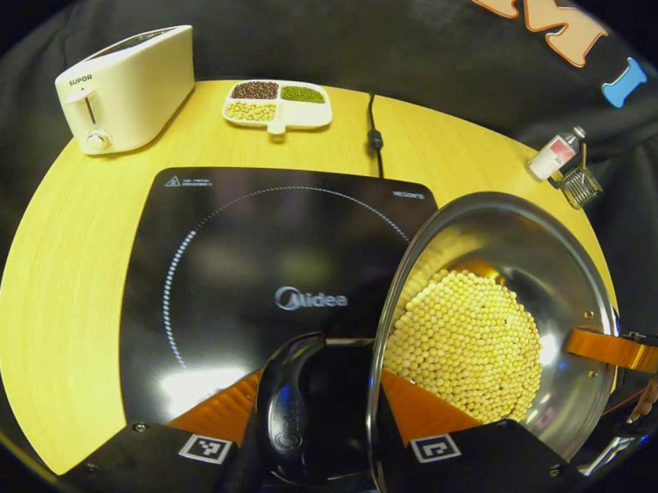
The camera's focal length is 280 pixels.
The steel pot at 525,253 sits 183 mm from the camera.
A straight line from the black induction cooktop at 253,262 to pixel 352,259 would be 74 mm long.
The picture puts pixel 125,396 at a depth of 119 mm.
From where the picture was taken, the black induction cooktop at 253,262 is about 190 mm away.
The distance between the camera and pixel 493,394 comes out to 143 mm.
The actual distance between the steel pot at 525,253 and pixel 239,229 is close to 234 mm.
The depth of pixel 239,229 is 201 mm.
